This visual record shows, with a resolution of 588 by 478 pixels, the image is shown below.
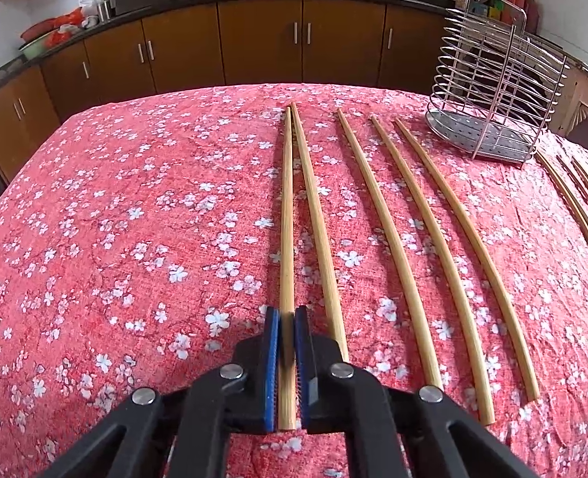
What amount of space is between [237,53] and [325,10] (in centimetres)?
44.7

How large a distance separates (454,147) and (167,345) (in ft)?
0.919

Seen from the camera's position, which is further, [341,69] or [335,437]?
[341,69]

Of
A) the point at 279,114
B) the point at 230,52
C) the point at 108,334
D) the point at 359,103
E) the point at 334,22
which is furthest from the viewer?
the point at 230,52

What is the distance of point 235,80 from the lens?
1.212m

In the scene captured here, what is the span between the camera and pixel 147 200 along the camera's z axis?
180 millimetres

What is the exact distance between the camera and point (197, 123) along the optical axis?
25.1 centimetres

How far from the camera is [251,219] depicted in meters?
0.168

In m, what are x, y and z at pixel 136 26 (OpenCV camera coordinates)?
(-0.731, -1.007, 0.907)

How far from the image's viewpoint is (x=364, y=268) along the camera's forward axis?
0.147 m

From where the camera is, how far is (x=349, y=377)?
0.221 feet

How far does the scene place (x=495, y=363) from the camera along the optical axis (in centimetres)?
10.8

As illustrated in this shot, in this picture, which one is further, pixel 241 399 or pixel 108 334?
pixel 108 334

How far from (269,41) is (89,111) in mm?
1055

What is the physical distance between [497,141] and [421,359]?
0.859ft

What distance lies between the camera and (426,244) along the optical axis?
158 millimetres

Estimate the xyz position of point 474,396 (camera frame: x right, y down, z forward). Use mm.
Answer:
(85, 73, 99)

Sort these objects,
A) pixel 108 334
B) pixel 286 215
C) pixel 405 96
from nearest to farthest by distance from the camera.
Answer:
1. pixel 108 334
2. pixel 286 215
3. pixel 405 96

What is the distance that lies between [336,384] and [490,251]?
15.0cm

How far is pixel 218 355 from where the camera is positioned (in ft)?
0.380

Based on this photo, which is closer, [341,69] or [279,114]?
[279,114]

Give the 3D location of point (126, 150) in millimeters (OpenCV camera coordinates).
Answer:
(-157, -85, 227)

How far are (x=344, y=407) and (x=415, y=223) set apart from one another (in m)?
0.136
